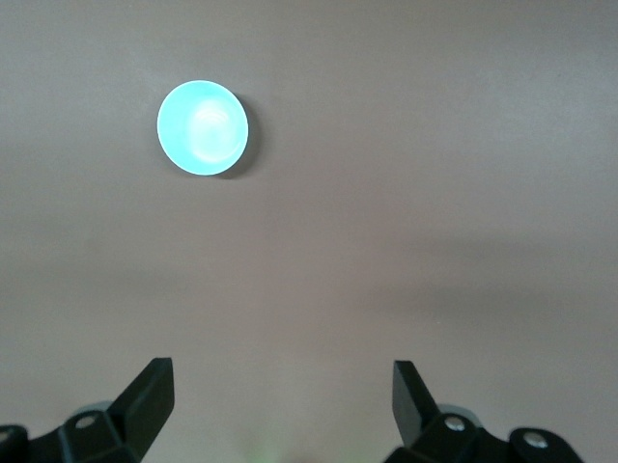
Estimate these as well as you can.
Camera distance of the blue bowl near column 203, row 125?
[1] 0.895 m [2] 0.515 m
2
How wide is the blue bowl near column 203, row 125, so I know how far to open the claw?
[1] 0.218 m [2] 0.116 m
2
